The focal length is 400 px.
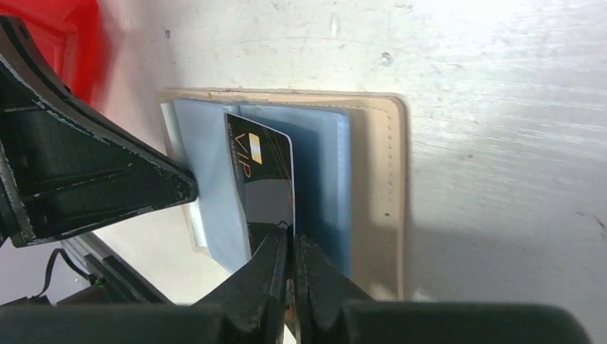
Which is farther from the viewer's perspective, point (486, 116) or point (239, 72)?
point (239, 72)

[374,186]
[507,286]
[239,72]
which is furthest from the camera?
[239,72]

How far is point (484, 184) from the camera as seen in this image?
107mm

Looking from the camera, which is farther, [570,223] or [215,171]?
[215,171]

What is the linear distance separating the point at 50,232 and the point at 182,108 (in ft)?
0.286

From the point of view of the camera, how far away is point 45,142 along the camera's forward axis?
181mm

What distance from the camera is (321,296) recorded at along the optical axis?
0.082m

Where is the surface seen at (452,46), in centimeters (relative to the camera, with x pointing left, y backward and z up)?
(-3.8, -10.2, 3.2)

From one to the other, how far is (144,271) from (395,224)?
1.086 ft

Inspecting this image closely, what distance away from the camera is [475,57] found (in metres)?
0.099

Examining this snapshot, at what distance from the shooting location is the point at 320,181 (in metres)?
0.138

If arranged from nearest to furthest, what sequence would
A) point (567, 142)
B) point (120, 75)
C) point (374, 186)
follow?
point (567, 142)
point (374, 186)
point (120, 75)

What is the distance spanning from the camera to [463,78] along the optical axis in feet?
0.338

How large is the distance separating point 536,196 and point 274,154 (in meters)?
0.082

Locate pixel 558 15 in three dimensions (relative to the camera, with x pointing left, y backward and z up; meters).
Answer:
(-0.054, -0.085, 0.033)

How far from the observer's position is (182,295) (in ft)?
1.072

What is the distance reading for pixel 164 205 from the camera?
21.3 centimetres

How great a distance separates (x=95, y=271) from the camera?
0.499 metres

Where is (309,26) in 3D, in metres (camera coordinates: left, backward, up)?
(-0.002, -0.134, 0.048)

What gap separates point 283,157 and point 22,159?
0.419ft

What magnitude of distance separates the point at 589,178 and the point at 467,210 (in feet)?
0.103

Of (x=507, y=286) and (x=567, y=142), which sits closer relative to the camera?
(x=567, y=142)

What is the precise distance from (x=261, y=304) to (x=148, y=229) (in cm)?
28.7
